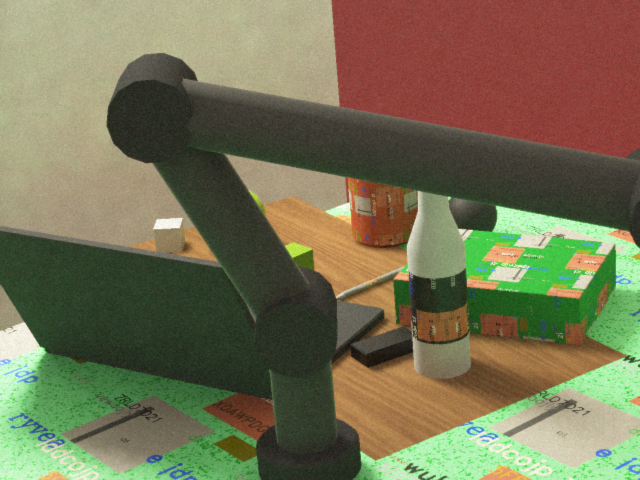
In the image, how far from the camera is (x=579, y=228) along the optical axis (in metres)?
2.050

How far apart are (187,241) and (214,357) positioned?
0.456 meters

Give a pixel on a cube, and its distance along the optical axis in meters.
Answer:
(169, 235), 2.073 meters

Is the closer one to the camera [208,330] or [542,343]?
[208,330]

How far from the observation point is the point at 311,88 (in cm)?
241.4

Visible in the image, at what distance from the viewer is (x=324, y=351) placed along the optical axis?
1459 millimetres

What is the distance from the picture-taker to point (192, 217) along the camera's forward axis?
1433 millimetres

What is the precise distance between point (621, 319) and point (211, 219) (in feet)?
1.902

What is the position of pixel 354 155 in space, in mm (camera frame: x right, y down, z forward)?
(28, -69, 1338)

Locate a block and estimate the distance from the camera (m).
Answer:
(383,347), 1.744 m

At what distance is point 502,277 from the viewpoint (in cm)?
179.1

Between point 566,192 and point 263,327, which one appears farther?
point 263,327

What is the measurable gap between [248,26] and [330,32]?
0.152 m

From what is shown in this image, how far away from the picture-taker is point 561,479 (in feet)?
4.930

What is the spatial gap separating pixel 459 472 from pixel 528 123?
11.433ft

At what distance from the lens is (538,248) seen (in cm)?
185.8

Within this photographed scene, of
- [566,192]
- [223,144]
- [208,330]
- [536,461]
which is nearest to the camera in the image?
[566,192]

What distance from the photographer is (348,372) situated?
173.5 centimetres

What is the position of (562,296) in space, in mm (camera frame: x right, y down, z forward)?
(258, 60, 1735)
